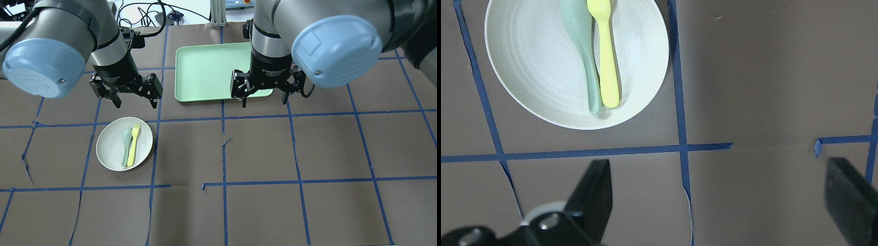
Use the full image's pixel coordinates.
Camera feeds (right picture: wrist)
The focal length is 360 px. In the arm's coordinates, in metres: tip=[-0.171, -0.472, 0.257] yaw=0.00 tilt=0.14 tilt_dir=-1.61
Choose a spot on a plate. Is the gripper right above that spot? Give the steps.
Plate: at (525, 50)
Going straight down, the gripper lands at: (707, 36)
Offset right in the image ≈ -0.208 m
Offset up in the image ≈ -0.011 m
Image right, in the arm's axes = (cos(yaw), sin(yaw)) = (cos(0.00), sin(0.00)) = (1.000, 0.000)
Image up, in the arm's axes = (-sin(yaw), cos(yaw)) = (0.000, 1.000)
Move = offset right * image right + offset up * image up = -0.208 * (1.000, 0.000) + (-0.011) * (0.000, 1.000) = (-0.208, -0.011) m
Target = tip + move = (-0.171, -0.472) + (-0.208, -0.011) = (-0.379, -0.483) m
Distance to move = sqrt((-0.208)^2 + (-0.011)^2) = 0.208 m
Lined up (within 0.02 m)? 0.208 >= 0.02, so no
